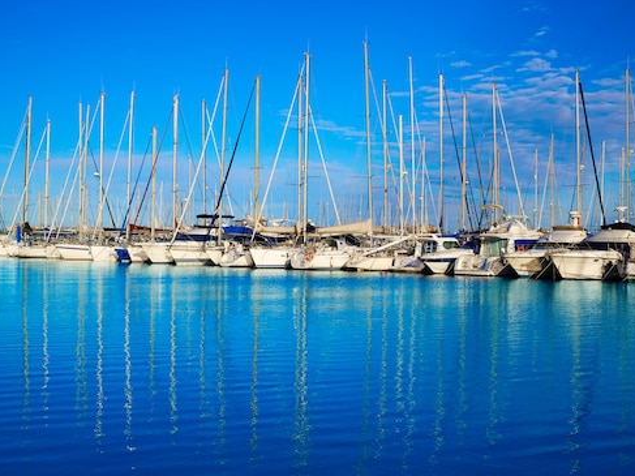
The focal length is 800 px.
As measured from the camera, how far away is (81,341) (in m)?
21.7

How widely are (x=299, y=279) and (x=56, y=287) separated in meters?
15.5

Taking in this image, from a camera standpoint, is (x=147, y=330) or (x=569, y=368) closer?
(x=569, y=368)

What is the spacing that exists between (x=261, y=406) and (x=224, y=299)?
23.4 m

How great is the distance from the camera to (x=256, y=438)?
1122 centimetres

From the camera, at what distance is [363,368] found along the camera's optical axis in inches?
686

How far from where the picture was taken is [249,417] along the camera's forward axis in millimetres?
12506

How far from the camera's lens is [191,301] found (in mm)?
34902

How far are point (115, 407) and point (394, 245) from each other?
168 ft

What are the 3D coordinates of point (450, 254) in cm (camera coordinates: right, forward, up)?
(968, 5807, -123)

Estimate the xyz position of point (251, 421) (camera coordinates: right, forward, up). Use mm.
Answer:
(-1014, 12247, -2807)

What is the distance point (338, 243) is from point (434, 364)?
157ft

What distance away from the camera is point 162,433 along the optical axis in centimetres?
1149

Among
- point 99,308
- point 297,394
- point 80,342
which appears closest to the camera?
point 297,394

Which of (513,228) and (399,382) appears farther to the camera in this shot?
(513,228)

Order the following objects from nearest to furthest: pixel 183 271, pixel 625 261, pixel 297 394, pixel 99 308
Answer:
1. pixel 297 394
2. pixel 99 308
3. pixel 625 261
4. pixel 183 271

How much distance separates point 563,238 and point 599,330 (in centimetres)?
2901

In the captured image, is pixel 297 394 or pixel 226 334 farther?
pixel 226 334

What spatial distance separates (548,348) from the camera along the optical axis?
68.7 ft

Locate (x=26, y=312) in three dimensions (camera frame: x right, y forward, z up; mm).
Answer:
(-10662, 29728, -2730)

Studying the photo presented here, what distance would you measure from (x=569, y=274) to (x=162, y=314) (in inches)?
1227

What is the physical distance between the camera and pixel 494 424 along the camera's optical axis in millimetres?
12158

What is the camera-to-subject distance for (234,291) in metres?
41.4
